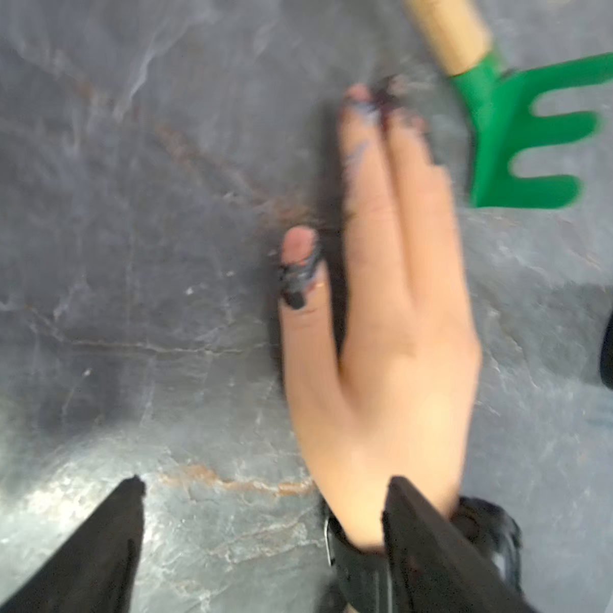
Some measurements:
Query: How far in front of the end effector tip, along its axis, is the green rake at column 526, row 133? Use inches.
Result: 4.9
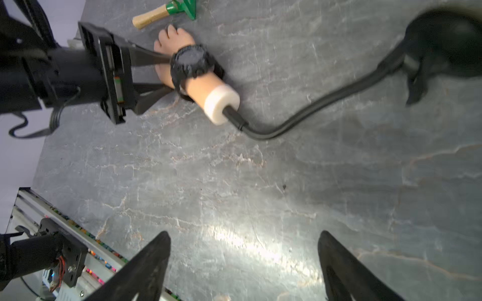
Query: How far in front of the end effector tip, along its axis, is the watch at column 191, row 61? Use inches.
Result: 7.3
